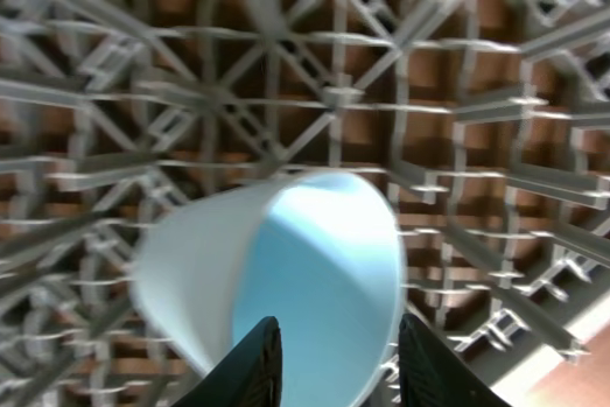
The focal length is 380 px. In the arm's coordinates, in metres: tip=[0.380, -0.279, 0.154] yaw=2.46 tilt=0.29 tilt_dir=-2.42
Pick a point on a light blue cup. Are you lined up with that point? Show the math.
Light blue cup: at (281, 248)
Going straight down, the gripper lands at: (324, 276)
Error right in the image ≈ -0.018 m
Error up in the image ≈ 0.009 m
Image right, in the arm's axes = (cos(yaw), sin(yaw)) = (cos(2.46), sin(2.46)) = (-0.777, 0.630)
Image up, in the arm's axes = (-sin(yaw), cos(yaw)) = (-0.630, -0.777)
Move = error right · image right + error up · image up = -0.018 · (-0.777, 0.630) + 0.009 · (-0.630, -0.777) = (0.008, -0.018) m
New position = tip + move = (0.380, -0.279) + (0.008, -0.018) = (0.388, -0.297) m
Distance to move = √(0.008² + (-0.018)²) = 0.01970 m
Lined up (within 0.02 m)? 0.01970 < 0.02, so yes
